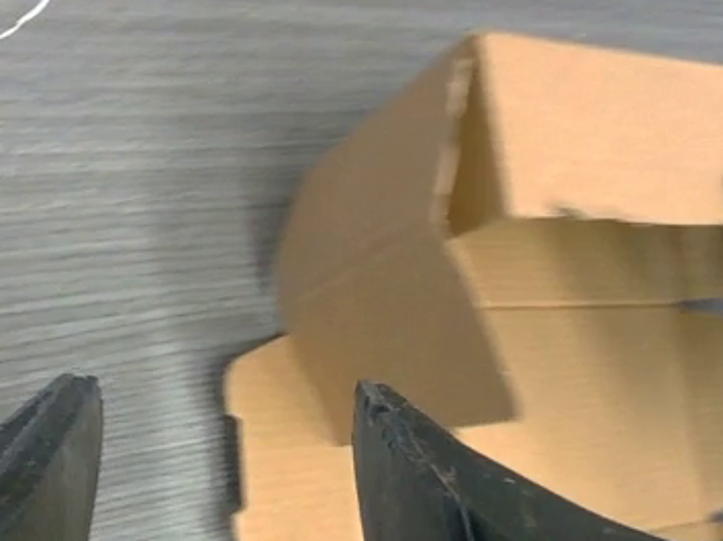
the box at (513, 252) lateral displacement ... Right: 4.2 inches.
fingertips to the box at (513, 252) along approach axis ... 5.0 inches.
